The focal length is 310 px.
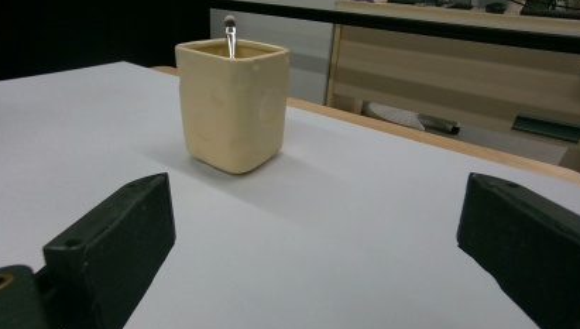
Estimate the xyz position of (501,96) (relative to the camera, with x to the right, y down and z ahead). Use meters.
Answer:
(0.820, -0.263, 1.184)

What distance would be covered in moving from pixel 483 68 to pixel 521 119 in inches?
9.68

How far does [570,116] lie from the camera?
1.084 m

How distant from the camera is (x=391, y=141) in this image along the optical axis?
1.254 ft

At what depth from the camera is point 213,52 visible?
0.302 metres

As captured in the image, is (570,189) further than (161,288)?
Yes

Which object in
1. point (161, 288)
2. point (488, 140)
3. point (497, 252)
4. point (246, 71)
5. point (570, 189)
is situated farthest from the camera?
point (488, 140)

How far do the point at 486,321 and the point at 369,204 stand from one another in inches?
4.55

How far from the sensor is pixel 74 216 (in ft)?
0.744

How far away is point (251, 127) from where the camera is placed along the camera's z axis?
0.266 metres

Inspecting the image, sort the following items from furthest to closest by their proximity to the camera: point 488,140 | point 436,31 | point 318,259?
1. point 488,140
2. point 436,31
3. point 318,259

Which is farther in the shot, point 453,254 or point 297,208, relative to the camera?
point 297,208

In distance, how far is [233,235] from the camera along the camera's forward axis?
0.728 feet

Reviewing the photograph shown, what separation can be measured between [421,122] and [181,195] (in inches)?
78.97

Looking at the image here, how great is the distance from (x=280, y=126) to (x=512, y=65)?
3.950 ft

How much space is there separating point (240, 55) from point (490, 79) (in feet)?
3.982

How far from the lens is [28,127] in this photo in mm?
350

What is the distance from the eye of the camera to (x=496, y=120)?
1.232m

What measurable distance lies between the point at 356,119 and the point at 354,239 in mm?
309

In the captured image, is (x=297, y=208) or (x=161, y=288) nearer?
(x=161, y=288)

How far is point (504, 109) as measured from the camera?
3.926ft

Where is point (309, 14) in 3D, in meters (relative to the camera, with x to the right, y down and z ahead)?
(0.073, -0.555, 1.134)

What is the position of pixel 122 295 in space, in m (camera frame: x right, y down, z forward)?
(-0.036, 0.028, 0.065)
